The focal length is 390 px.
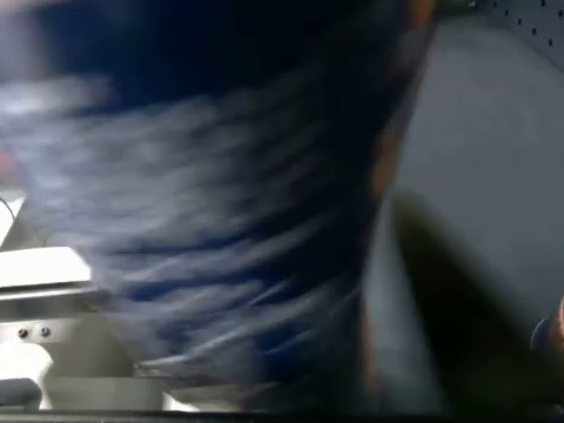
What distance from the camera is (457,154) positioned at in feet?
1.040

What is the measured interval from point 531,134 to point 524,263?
0.399 ft

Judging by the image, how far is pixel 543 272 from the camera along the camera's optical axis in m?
0.241

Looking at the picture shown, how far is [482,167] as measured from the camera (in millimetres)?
303

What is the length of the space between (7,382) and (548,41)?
59.1 cm

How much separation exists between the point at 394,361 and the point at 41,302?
1.239ft

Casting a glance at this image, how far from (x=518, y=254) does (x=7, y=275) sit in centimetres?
48.5

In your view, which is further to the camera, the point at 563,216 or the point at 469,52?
the point at 469,52

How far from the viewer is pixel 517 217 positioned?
0.268 metres

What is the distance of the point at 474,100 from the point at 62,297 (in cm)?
45.5

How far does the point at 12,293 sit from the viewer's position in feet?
1.305

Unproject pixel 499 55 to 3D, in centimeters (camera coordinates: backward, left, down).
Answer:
(-39.0, -20.9, -15.0)

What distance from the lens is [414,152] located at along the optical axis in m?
0.329

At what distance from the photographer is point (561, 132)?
308 millimetres

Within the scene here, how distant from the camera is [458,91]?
1.205ft

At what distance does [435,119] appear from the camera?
0.349m

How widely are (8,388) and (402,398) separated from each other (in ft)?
1.179

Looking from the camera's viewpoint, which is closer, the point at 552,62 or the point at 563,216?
the point at 563,216

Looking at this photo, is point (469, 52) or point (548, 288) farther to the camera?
point (469, 52)

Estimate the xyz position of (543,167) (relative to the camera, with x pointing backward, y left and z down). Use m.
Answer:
(-0.291, -0.185, -0.031)

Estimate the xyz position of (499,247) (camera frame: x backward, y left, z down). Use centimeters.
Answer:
(-25.7, -13.7, 2.3)
